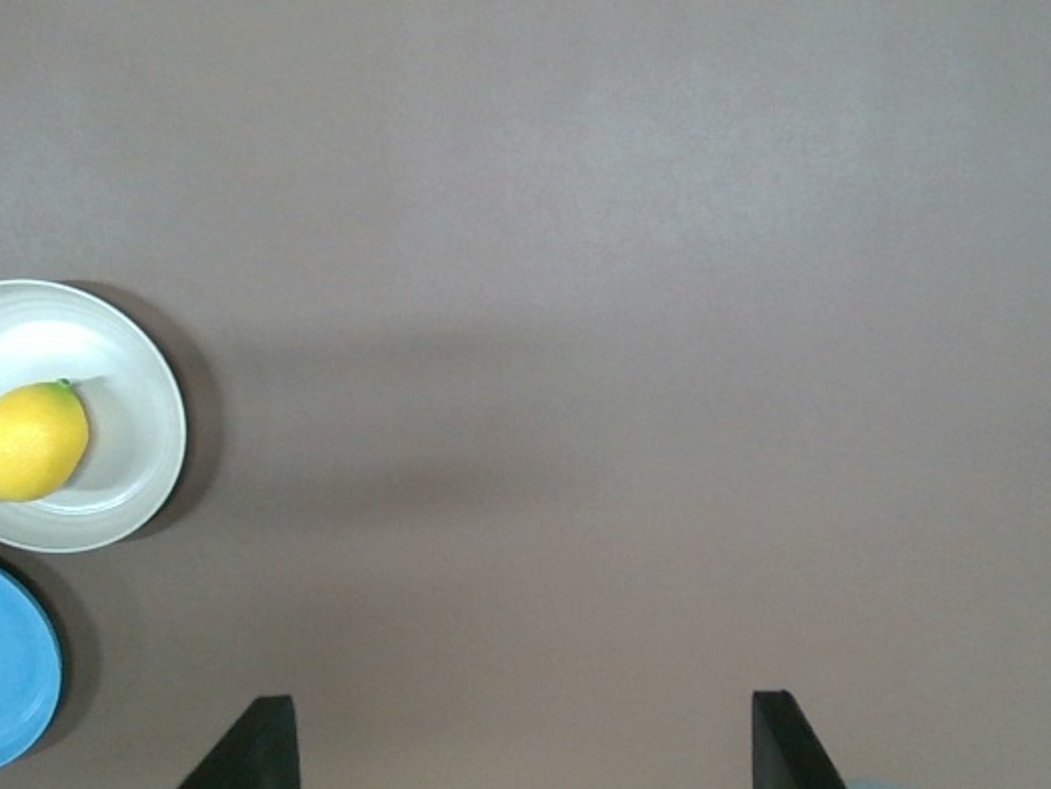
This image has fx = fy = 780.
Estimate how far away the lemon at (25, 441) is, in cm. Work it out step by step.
True size ≈ 7.1 cm
Edges: (3, 397), (51, 492)
Size in pixels = √((51 − 3)² + (492 − 397)²) = 106 px
Depth = focal length × true size / size in pixels = 780 × 7.1 / 106 = 52.2 cm
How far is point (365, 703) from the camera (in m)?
0.629
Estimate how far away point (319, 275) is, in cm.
55.1
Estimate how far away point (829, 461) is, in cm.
59.5
